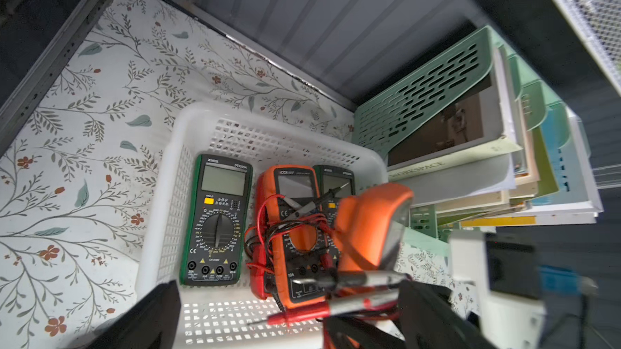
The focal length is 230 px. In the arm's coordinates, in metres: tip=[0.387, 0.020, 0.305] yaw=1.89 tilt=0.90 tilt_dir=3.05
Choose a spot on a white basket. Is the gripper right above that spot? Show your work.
White basket: at (217, 338)
Spot straight below the gripper: (198, 262)
Error right in the image ≈ 0.019 m
Error up in the image ≈ -0.070 m
Image right, in the arm's axes = (cos(yaw), sin(yaw)) = (cos(1.89), sin(1.89)) = (-0.314, 0.949)
Image up, in the arm's axes = (-sin(yaw), cos(yaw)) = (-0.949, -0.314)
Move = error right × image right + error up × image up = 0.019 × (-0.314, 0.949) + (-0.070) × (-0.949, -0.314) = (0.060, 0.040) m
New position = tip + move = (0.387, 0.020) + (0.060, 0.040) = (0.447, 0.060) m
Distance to move = √(0.060² + 0.040²) = 0.072 m
Lined up (within 0.02 m)? 0.072 ≥ 0.02, so no
